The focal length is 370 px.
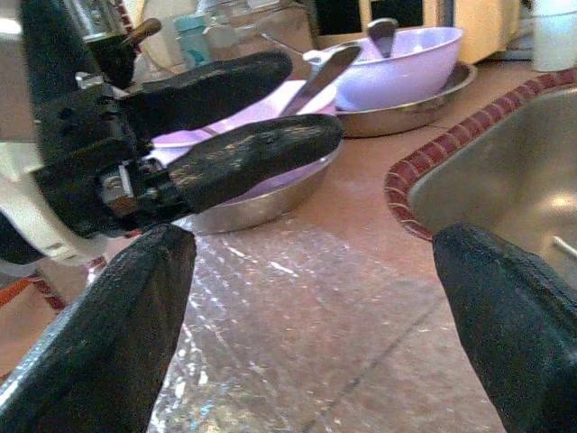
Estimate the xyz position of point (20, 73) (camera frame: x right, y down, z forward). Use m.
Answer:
(-0.070, -0.036, 0.095)

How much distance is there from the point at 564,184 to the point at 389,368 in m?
0.386

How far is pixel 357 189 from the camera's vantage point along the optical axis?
25.6cm

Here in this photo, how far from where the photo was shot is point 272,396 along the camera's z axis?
0.447 feet

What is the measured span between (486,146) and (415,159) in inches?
3.75

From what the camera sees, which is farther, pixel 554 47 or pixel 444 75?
pixel 554 47

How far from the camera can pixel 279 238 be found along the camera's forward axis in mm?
225

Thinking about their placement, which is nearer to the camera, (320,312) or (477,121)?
(320,312)

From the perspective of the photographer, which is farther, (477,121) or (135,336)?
(477,121)

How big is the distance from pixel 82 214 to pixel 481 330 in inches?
5.23

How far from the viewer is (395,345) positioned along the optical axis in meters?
0.143

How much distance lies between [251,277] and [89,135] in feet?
0.351

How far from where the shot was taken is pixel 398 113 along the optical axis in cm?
30.2

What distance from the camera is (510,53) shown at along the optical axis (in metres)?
0.435

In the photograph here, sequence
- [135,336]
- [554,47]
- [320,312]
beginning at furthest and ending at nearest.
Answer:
[554,47] > [320,312] > [135,336]

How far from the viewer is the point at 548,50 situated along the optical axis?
370 mm

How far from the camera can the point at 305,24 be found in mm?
455

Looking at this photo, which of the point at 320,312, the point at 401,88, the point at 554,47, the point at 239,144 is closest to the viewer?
the point at 239,144

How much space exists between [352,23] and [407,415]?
18.34 inches

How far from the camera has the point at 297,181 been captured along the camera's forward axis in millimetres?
221

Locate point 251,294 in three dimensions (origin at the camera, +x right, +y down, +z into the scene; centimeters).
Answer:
(-1.8, 4.3, 18.7)

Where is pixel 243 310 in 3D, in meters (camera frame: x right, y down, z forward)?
(-0.021, 0.049, 0.179)

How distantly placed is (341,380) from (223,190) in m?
0.085
